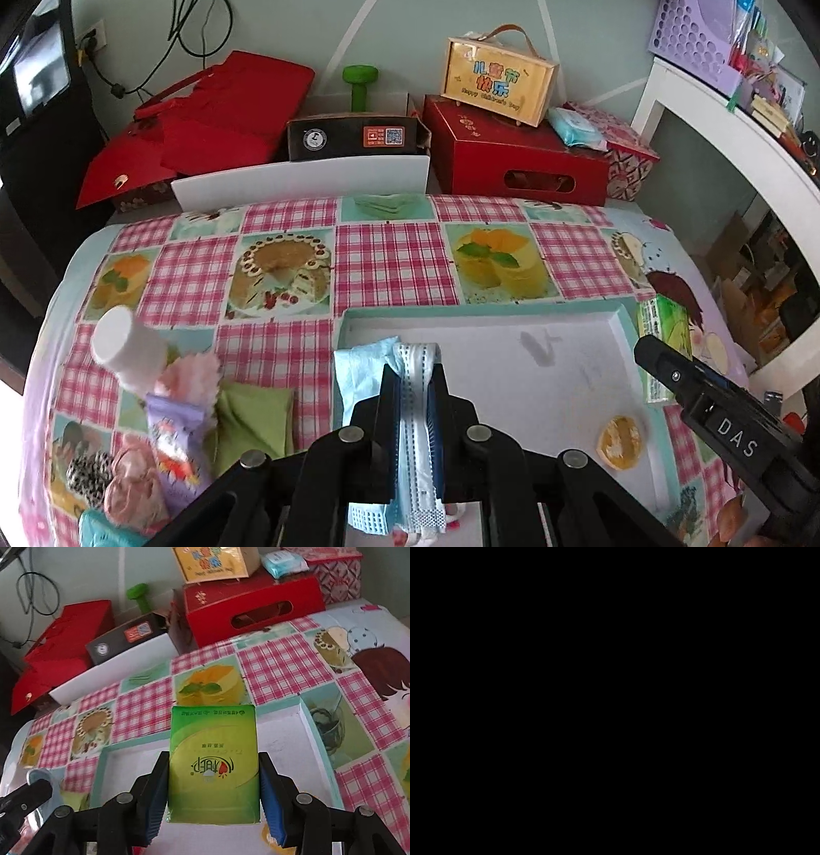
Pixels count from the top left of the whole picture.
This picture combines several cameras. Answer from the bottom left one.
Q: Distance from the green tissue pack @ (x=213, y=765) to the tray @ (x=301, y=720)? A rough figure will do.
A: 18 centimeters
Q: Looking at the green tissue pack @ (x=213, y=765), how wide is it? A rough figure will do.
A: 4 centimeters
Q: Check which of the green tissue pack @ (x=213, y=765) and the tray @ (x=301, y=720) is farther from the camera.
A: The tray
